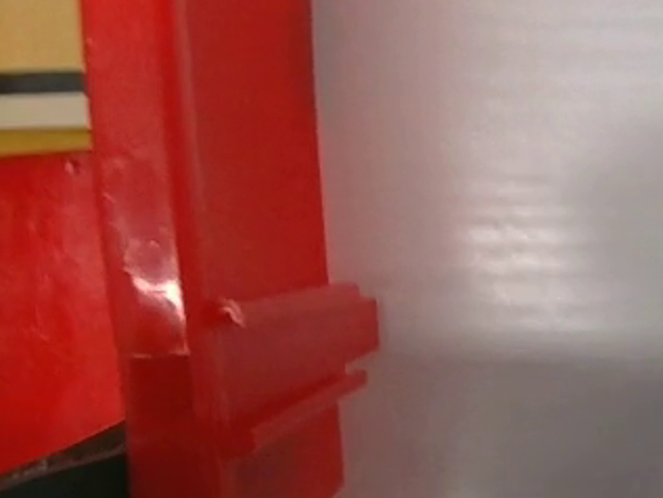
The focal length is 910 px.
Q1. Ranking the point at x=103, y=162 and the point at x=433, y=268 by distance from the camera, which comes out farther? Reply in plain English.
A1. When the point at x=103, y=162 and the point at x=433, y=268 are compared by camera distance, the farther is the point at x=433, y=268.

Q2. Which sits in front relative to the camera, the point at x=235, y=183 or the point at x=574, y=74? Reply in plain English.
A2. For the point at x=235, y=183 versus the point at x=574, y=74, closer to the camera is the point at x=235, y=183.

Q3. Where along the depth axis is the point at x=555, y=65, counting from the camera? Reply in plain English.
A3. Seen from the camera, the point at x=555, y=65 lies at a depth of 16.2 centimeters.

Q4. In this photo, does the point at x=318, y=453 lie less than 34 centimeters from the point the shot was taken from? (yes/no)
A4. yes

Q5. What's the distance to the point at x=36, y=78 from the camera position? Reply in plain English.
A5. From the viewpoint of this photo, the point at x=36, y=78 is 17.1 centimeters away.

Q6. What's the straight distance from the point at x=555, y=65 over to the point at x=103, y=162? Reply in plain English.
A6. The estimated distance from the point at x=103, y=162 to the point at x=555, y=65 is 9.3 centimeters.

